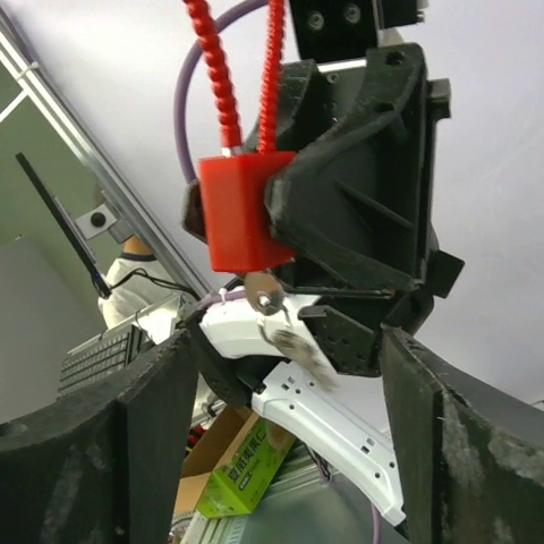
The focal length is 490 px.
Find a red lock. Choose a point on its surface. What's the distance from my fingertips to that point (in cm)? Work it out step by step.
Where the fingertips would meet: at (288, 338), depth ≈ 14.9 cm
Red lock: at (245, 248), depth ≈ 12.9 cm
Ahead = object depth - fingertip depth = 12.9 - 14.9 = -2.0 cm
Right of the fingertips ≈ -1.1 cm
Down from the fingertips ≈ -2.6 cm
Straight-line distance = √(ahead² + right² + down²) = √((-2.0)² + (-1.1)² + (-2.6)²) = 3.5 cm
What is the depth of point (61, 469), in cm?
6.0
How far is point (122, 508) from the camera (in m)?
0.082
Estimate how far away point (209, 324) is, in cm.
49.5
